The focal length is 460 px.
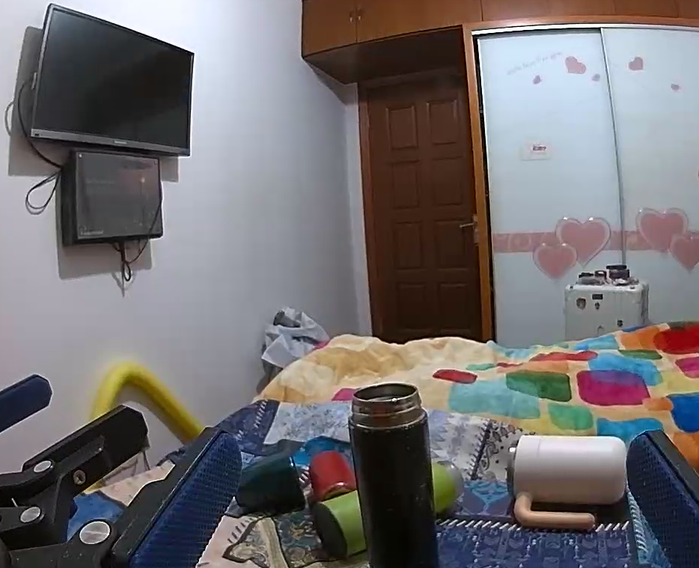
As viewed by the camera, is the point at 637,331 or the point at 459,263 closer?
the point at 637,331

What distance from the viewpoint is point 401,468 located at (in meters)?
0.323

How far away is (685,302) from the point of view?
186.4 cm

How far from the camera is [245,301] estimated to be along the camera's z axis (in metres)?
2.120

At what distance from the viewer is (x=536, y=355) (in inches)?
49.34

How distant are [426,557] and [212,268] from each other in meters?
1.739

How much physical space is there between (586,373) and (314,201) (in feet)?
6.928

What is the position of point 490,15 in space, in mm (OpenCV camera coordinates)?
(692, -1464, 2111)

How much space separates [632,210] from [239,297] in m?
1.934

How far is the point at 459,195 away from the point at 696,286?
158.2 cm

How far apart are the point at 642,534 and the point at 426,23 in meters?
2.564

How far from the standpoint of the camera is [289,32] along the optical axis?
245.8 centimetres

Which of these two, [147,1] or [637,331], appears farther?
[147,1]

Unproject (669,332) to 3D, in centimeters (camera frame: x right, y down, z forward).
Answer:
(87.5, 12.8, 105.2)

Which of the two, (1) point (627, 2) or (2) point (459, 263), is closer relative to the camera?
(1) point (627, 2)

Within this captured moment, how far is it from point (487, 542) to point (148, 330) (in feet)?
4.738

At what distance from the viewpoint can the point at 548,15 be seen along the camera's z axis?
78.00 inches

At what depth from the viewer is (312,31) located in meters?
2.557

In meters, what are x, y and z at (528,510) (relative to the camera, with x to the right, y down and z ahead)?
(0.191, 0.252, 0.440)

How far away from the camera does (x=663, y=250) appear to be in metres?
1.903

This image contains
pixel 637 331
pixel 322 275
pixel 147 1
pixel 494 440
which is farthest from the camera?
pixel 322 275

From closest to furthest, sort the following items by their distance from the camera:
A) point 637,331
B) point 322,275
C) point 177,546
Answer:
point 177,546 < point 637,331 < point 322,275

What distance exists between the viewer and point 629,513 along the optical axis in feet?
1.319
